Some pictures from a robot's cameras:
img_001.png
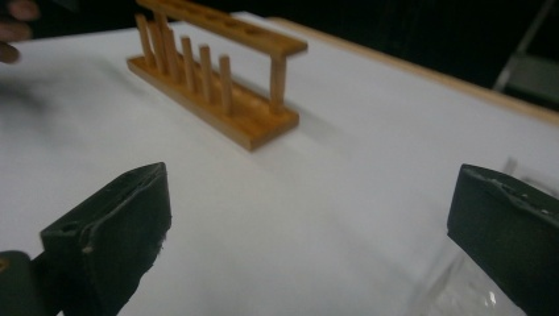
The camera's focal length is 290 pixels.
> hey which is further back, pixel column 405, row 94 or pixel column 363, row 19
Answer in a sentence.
Of pixel column 405, row 94 and pixel column 363, row 19, the more distant from the viewpoint is pixel column 363, row 19.
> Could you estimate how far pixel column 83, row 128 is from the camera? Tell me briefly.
The depth of pixel column 83, row 128 is 27.2 cm.
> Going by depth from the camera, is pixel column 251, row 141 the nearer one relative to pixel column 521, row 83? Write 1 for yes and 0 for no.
1
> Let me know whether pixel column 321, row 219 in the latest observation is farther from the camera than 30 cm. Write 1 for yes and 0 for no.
0
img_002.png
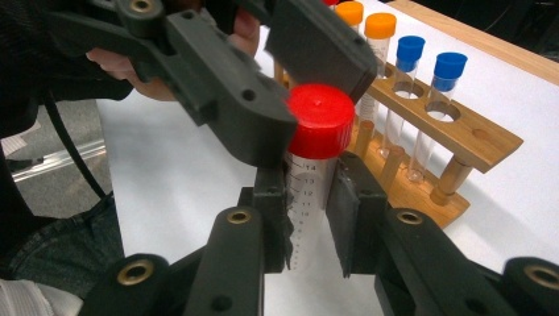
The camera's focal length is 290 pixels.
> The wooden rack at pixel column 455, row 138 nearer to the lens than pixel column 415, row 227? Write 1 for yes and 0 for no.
0
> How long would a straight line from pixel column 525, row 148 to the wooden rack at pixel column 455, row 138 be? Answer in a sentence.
Pixel column 525, row 148 and the wooden rack at pixel column 455, row 138 sit about 17.2 cm from each other.
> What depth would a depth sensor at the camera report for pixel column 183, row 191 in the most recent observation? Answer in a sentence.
The image puts pixel column 183, row 191 in the most recent observation at a depth of 26.0 cm.
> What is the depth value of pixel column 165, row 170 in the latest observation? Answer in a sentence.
The camera is separated from pixel column 165, row 170 in the latest observation by 27.9 cm.
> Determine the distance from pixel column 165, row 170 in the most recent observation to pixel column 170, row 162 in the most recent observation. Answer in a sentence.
The distance of pixel column 165, row 170 in the most recent observation from pixel column 170, row 162 in the most recent observation is about 1.0 cm.
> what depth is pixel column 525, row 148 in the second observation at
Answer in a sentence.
The distance from the camera to pixel column 525, row 148 in the second observation is 28.1 cm.
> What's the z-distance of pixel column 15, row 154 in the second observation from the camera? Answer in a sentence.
The distance from the camera to pixel column 15, row 154 in the second observation is 120.3 cm.
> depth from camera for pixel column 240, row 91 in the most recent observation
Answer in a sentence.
The camera sees pixel column 240, row 91 in the most recent observation at a depth of 6.8 cm.
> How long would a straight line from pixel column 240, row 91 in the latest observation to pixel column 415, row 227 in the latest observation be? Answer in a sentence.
The actual distance between pixel column 240, row 91 in the latest observation and pixel column 415, row 227 in the latest observation is close to 5.3 cm.
